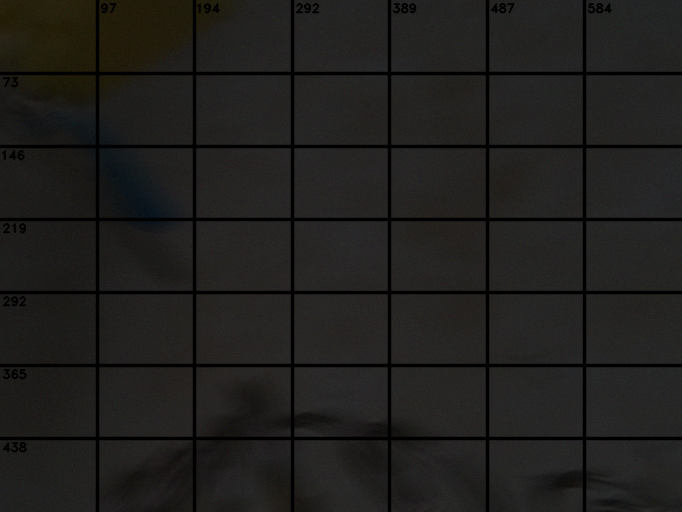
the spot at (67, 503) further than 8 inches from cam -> yes
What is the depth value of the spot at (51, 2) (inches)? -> 5.2
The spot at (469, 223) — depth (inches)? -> 13.6
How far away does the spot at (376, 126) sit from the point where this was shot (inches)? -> 15.4
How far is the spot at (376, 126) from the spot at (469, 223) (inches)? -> 3.1
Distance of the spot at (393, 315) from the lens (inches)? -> 12.7
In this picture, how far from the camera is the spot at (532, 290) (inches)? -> 12.5
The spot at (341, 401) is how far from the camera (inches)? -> 11.9
